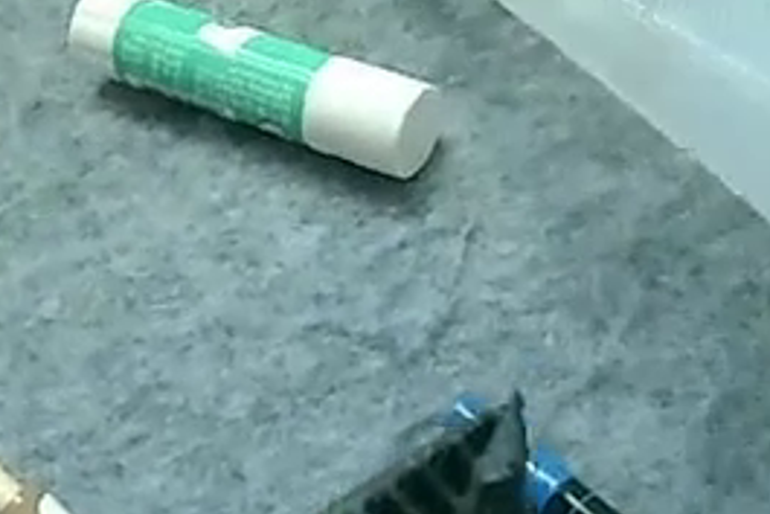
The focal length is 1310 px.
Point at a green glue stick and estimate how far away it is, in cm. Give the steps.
Location: (358, 111)
Opposite edges: (74, 18), (438, 139)
Size in the image = √((438 - 74)² + (139 - 18)²) = 384 px
True size ≈ 8.3 cm
Distance = focal length × true size / size in the image = 1310 × 8.3 / 384 = 28.3 cm
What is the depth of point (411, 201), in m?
0.268
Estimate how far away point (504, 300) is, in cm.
25.3
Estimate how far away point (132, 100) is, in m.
0.290
